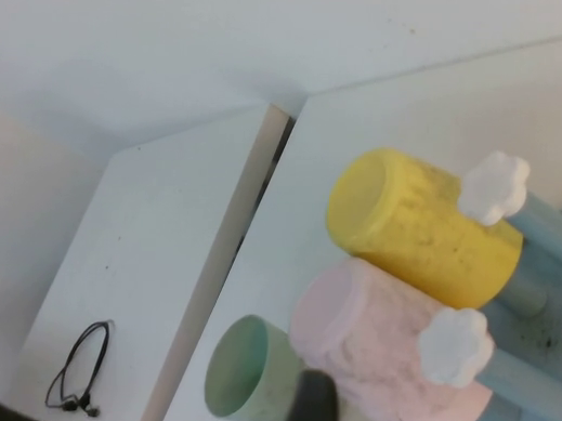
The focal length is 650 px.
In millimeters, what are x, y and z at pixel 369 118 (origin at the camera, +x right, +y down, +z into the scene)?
(90, -94, 672)

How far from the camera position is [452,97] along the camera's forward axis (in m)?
0.583

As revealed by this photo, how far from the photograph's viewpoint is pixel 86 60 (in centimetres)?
97.6

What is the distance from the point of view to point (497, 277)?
347mm

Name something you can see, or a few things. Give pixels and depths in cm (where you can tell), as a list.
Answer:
- yellow cup (418, 229): 32.1 cm
- coiled black cord (78, 380)
- pinkish-white cup (386, 370): 29.9 cm

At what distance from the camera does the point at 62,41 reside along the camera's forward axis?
0.947m

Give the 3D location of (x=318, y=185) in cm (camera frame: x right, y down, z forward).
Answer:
(4.0, -2.6, 68.4)

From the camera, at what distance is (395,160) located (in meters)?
0.330

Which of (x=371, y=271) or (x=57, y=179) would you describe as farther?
(x=57, y=179)

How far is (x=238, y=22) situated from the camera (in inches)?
27.09

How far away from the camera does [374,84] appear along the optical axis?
0.692 meters

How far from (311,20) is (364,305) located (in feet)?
1.314

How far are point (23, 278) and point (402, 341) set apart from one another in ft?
4.511

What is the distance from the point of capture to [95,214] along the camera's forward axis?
1.288 metres

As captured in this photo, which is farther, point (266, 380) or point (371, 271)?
point (266, 380)

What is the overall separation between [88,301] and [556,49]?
0.833m

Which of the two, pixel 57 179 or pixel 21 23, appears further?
pixel 57 179

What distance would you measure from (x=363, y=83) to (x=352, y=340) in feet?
1.519
